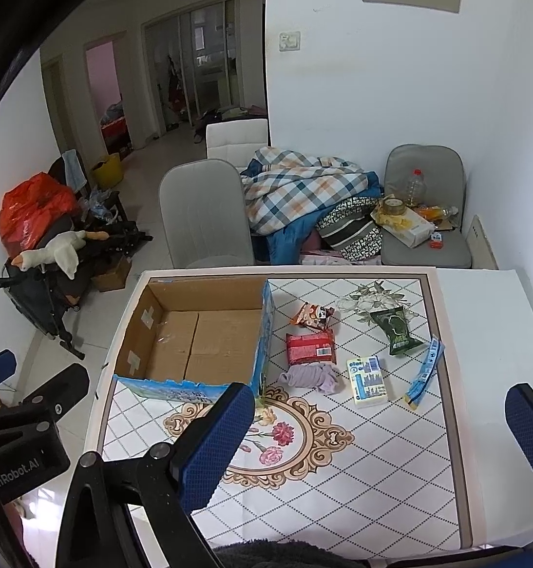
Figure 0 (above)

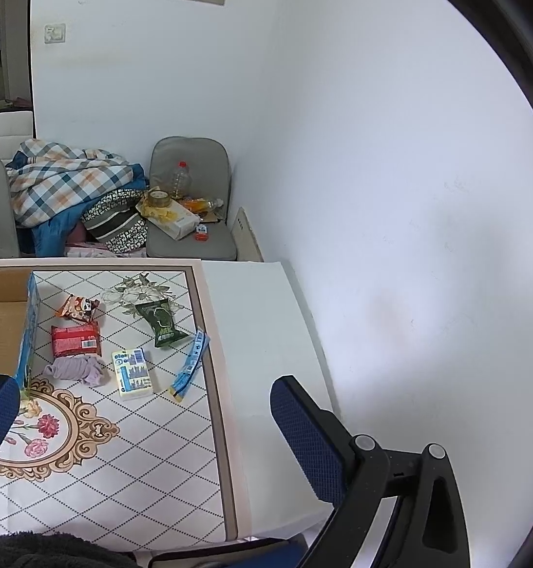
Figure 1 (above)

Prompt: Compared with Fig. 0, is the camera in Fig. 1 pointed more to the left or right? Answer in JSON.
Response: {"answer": "right"}

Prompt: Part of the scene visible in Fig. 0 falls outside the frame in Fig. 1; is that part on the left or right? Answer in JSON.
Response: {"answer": "left"}

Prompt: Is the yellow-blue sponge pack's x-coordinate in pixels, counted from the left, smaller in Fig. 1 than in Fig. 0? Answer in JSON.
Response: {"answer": "yes"}

